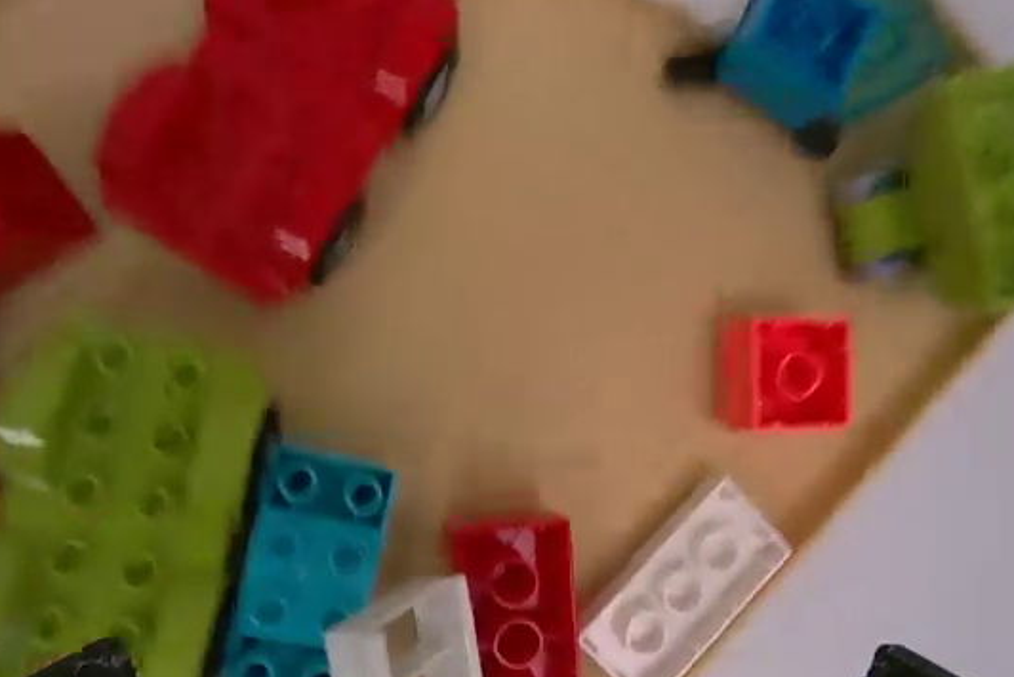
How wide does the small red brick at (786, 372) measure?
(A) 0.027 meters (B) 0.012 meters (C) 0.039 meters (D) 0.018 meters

(C) 0.039 meters

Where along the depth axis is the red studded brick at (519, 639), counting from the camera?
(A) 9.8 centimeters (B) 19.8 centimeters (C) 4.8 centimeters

(B) 19.8 centimeters

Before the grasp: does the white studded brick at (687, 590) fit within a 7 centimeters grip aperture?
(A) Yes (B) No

(A) Yes

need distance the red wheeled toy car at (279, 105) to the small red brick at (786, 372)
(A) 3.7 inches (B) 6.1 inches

(B) 6.1 inches

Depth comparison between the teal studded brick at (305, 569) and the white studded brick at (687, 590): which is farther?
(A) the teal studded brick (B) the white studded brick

(B) the white studded brick

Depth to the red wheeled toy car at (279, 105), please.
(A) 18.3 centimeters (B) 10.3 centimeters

(A) 18.3 centimeters

